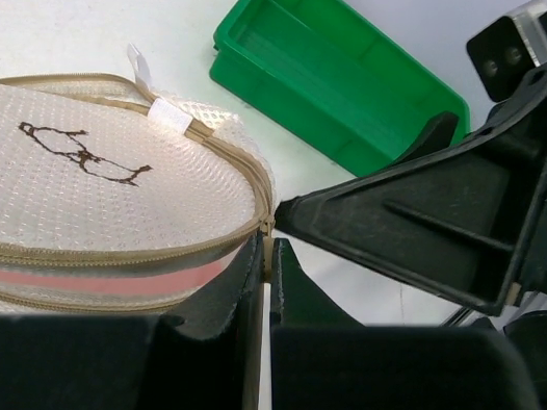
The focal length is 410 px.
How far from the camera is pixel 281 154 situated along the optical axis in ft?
1.490

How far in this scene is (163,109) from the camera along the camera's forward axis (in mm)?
189

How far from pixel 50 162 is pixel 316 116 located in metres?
0.325

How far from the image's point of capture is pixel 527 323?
35.1 cm

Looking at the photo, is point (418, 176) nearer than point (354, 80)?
Yes

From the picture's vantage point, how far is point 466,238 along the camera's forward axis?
0.489 feet

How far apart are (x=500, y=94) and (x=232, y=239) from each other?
0.177 meters

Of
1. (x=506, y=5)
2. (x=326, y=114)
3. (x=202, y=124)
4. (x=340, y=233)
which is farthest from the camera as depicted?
(x=506, y=5)

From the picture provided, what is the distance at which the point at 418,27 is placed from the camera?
66.1 cm

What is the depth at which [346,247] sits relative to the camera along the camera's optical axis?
0.482ft

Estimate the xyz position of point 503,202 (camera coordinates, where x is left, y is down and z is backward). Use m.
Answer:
(-0.088, -0.001, -0.152)

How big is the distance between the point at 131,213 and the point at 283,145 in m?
0.326

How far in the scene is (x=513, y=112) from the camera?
0.487 ft

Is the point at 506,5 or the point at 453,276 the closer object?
the point at 453,276

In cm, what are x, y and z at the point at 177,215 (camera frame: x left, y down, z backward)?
(3.6, 0.4, -15.4)

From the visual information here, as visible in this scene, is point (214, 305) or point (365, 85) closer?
point (214, 305)

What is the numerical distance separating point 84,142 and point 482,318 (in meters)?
0.489

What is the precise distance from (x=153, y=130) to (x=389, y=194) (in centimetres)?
10.8

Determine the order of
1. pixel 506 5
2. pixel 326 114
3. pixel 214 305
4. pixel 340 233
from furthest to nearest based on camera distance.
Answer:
pixel 506 5 → pixel 326 114 → pixel 340 233 → pixel 214 305

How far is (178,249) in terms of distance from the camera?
0.146m

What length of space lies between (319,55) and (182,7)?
20.6 cm

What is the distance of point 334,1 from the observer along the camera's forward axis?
1.850 feet

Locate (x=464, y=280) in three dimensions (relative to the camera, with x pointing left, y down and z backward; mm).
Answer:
(-71, 28, -150)
